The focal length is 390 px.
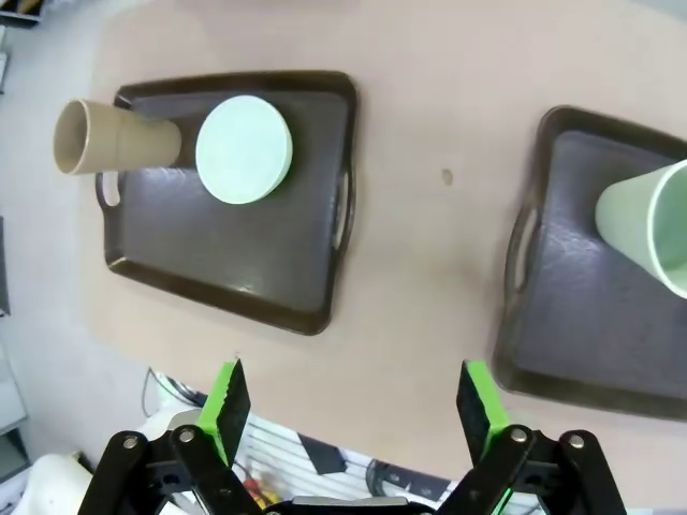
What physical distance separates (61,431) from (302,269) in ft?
11.03

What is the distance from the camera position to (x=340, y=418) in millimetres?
469

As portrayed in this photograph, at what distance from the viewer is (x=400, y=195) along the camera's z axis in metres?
0.39

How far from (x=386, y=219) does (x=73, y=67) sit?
2.28 metres

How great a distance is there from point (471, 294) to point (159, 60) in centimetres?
52.1

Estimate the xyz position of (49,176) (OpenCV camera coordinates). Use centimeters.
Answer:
(-179.8, -53.6, 181.3)

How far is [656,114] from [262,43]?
448 millimetres

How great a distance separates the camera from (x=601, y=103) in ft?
1.00

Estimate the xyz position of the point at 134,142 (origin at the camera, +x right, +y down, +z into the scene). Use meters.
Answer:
(-0.242, -0.139, 0.379)

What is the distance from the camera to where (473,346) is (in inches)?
15.59

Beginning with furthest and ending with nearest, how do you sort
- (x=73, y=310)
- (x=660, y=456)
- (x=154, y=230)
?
(x=73, y=310) → (x=154, y=230) → (x=660, y=456)

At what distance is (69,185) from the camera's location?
174.6 cm

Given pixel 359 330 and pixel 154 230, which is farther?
pixel 154 230

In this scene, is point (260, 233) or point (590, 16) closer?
point (590, 16)

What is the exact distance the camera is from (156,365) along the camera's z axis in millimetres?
570

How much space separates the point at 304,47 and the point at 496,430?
1.400 ft

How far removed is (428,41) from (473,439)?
375mm

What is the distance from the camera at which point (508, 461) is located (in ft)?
0.28

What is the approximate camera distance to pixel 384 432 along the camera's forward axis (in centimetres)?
45.2

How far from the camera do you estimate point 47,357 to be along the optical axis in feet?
7.25

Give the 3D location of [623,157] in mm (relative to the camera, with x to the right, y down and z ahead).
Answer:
(270, -107, 306)

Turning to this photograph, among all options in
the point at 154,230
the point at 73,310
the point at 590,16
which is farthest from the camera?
the point at 73,310
